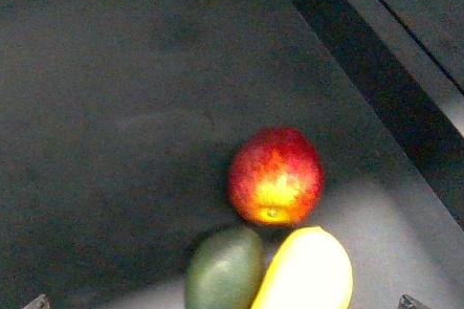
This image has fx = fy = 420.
Is the red apple narrow enough for the fingers, given they open to 20 centimetres?
A) Yes B) No
A
Considering the location of the red apple at [275, 176], what displacement along the camera's left/right, up/down and forward/back would the smooth yellow oval mango at [303, 296] need to reach it?
A) left 1.6 centimetres, up 8.9 centimetres, forward 1.6 centimetres B) left 1.6 centimetres, down 8.9 centimetres, forward 1.6 centimetres
A
